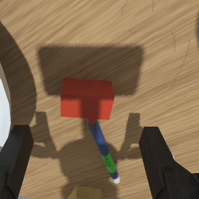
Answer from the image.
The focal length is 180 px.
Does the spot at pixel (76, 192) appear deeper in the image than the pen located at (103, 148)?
yes
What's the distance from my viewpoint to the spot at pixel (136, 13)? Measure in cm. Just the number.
10.9
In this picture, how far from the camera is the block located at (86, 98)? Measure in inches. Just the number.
4.9
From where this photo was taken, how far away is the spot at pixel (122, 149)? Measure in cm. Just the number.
19.9
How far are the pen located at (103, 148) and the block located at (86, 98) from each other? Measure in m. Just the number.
0.077
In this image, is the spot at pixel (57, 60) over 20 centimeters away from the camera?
no
